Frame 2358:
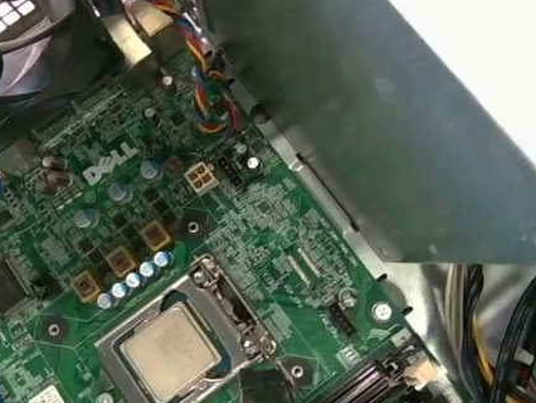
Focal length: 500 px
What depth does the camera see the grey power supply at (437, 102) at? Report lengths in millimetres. 93 millimetres
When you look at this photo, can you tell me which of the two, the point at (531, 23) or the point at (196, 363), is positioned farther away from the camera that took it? the point at (196, 363)
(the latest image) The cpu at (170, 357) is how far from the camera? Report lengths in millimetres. 208 millimetres
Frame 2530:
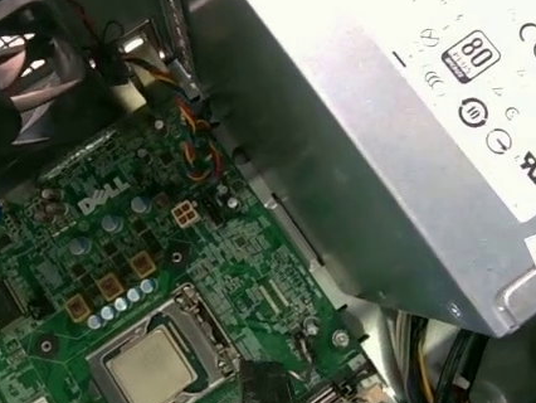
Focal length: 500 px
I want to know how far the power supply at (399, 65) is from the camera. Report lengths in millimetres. 113 millimetres
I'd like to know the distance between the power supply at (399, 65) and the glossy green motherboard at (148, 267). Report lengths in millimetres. 164 millimetres
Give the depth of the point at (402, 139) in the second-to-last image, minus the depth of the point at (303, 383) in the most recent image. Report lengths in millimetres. -123 millimetres
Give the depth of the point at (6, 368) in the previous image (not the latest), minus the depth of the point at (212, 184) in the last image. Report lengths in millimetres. -39 millimetres
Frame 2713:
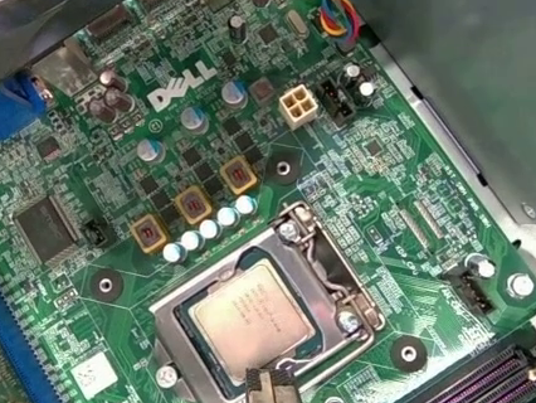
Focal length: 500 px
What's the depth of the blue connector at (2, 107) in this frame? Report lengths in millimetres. 164 millimetres
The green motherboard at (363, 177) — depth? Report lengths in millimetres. 178 millimetres
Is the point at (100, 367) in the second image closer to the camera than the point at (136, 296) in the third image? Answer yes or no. no
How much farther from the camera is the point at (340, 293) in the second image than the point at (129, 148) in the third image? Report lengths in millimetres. 78 millimetres
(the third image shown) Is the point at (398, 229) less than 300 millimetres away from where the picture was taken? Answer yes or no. yes
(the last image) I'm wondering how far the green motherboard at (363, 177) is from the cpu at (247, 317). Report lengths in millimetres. 63 millimetres
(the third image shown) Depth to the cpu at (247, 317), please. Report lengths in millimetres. 169 millimetres
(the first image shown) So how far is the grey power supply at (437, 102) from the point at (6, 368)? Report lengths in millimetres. 209 millimetres
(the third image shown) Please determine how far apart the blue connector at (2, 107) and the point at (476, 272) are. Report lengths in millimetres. 168 millimetres
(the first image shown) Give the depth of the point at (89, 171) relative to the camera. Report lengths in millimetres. 223 millimetres
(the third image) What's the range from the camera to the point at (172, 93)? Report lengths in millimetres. 181 millimetres
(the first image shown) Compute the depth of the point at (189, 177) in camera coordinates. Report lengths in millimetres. 215 millimetres
